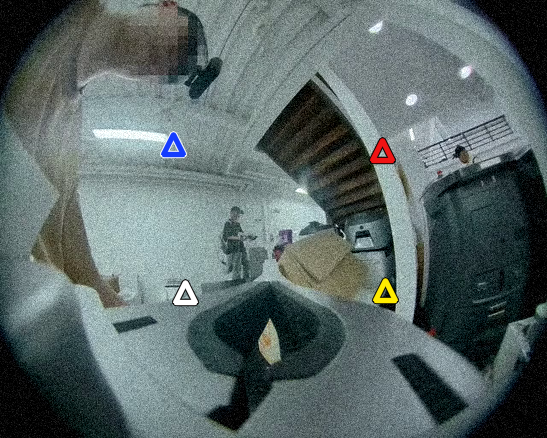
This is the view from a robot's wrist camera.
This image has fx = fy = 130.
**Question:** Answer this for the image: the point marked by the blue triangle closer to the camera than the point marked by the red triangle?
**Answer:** no

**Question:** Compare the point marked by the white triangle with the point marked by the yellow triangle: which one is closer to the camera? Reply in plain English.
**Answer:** In this photo, of the point marked by the white triangle and the point marked by the yellow triangle, the one closer to the camera is the point marked by the yellow triangle.

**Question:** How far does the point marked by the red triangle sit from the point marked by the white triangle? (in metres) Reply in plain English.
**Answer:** The point marked by the red triangle lies at a distance from the point marked by the white triangle of about 3.3 meters.

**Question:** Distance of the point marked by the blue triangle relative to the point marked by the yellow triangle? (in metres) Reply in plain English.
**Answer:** Going straight from the point marked by the yellow triangle to the point marked by the blue triangle covers 3.4 meters.

